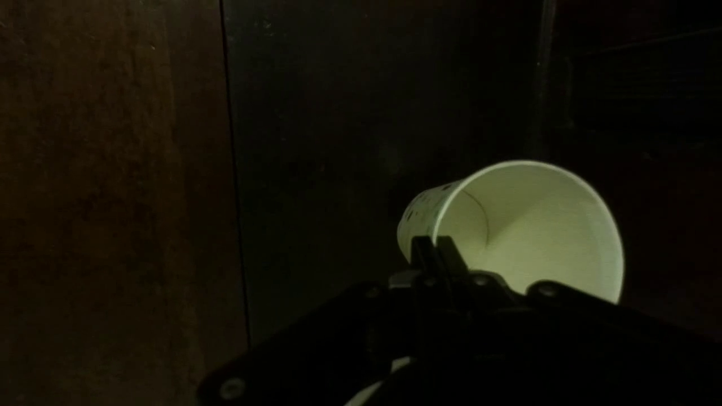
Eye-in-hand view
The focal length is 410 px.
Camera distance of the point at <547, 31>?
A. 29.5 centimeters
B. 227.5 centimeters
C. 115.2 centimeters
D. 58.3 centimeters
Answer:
A
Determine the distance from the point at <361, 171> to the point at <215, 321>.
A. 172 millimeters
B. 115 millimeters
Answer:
A
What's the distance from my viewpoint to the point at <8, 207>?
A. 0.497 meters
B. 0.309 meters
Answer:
B
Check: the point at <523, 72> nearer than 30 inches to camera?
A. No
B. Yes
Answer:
B
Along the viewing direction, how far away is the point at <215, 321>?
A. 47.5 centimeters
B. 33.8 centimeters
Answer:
B
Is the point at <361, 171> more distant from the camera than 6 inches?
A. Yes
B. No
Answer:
A
